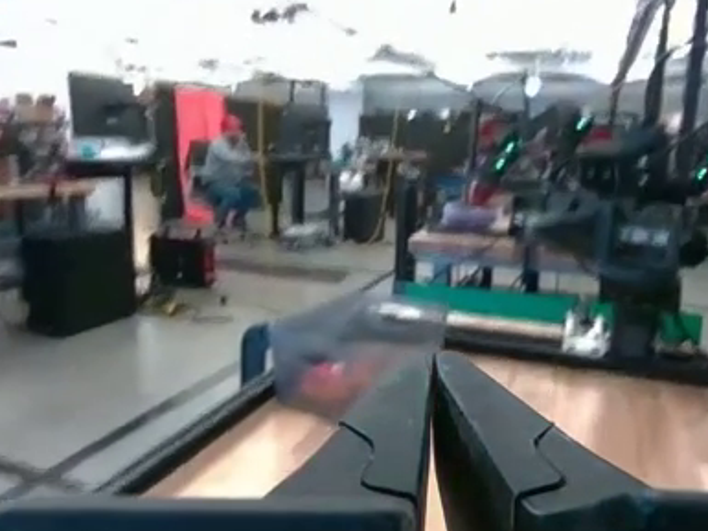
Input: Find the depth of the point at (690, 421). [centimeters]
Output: 58.3 cm
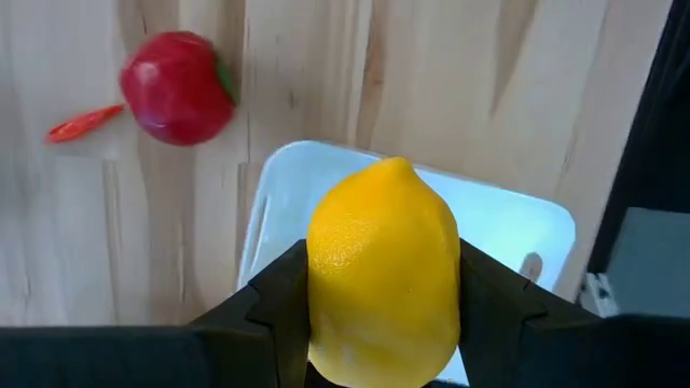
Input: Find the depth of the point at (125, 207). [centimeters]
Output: 26.8 cm
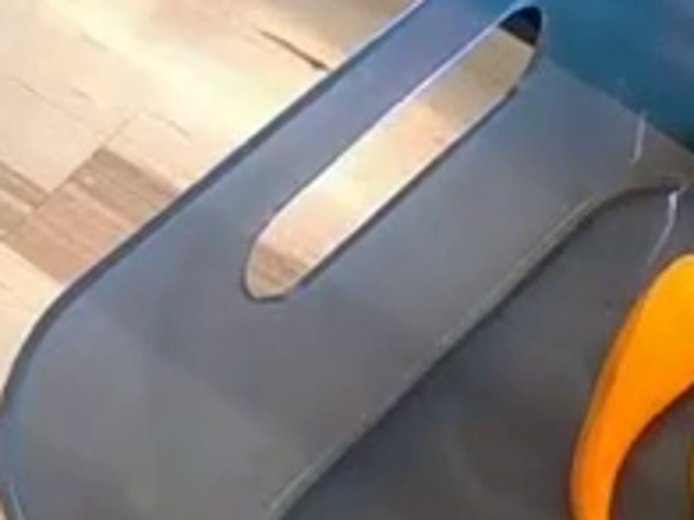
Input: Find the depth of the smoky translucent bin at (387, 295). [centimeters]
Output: 22.1 cm
